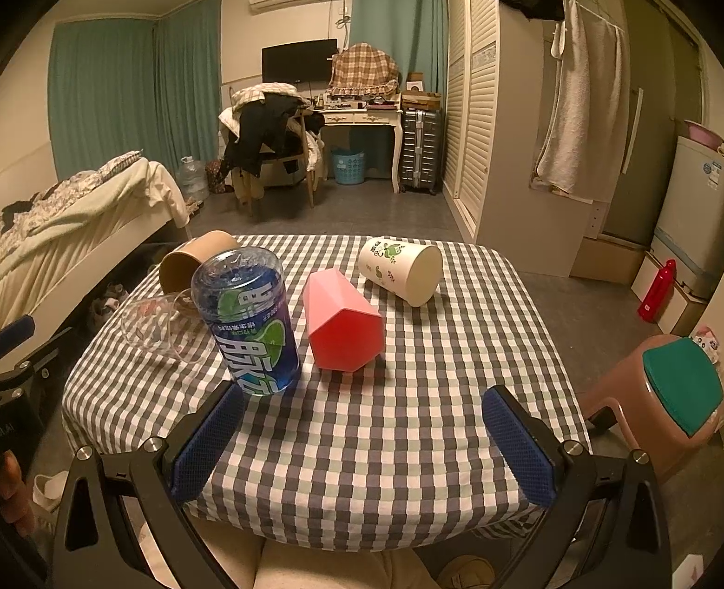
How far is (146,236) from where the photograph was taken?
115.5 centimetres

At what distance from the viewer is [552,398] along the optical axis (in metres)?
0.21

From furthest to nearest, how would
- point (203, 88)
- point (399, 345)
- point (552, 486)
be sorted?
point (203, 88), point (399, 345), point (552, 486)

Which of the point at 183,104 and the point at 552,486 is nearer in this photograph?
the point at 552,486

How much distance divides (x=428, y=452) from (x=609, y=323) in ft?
4.65

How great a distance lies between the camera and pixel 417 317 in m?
0.31

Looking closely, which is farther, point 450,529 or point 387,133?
point 387,133

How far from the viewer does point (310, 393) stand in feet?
0.75

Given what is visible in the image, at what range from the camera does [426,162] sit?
82.94 inches

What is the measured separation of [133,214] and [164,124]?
2.57 meters

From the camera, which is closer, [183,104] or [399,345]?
[399,345]

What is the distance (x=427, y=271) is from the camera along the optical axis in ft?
1.01

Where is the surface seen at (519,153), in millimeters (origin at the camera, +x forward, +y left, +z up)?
(982, -670, 607)

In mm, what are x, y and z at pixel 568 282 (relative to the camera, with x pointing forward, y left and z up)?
(1266, -1119, 72)

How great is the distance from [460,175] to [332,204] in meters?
0.95

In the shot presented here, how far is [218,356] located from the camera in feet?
0.85

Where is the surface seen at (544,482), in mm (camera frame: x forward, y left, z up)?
(52, -49, -50)

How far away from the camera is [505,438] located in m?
0.08

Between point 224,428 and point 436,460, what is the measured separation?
16.1 cm

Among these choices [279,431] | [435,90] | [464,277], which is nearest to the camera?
[279,431]

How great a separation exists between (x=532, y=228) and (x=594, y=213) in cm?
40.5

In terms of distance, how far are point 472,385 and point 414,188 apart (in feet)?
7.59

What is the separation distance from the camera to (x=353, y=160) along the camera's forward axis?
7.687ft
